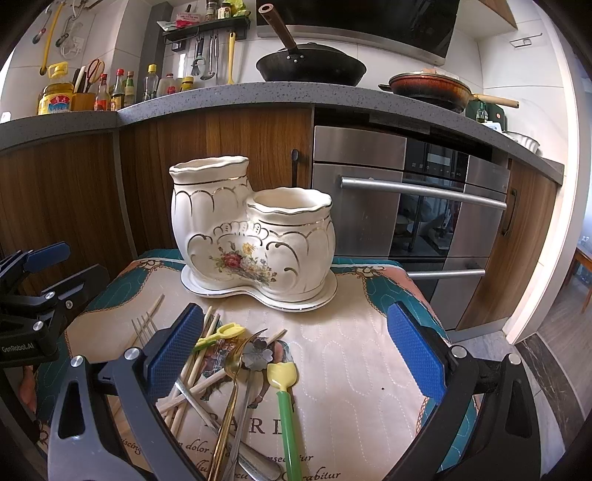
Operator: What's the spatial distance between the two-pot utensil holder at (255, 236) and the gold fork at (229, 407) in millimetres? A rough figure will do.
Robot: 146
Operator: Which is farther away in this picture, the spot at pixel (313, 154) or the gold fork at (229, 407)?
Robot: spot at pixel (313, 154)
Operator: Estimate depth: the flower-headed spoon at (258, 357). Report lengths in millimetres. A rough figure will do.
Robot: 180
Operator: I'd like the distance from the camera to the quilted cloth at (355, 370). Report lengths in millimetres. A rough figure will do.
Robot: 170
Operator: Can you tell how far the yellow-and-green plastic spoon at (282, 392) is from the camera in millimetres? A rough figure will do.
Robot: 148
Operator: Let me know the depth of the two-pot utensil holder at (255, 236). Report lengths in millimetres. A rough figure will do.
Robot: 199
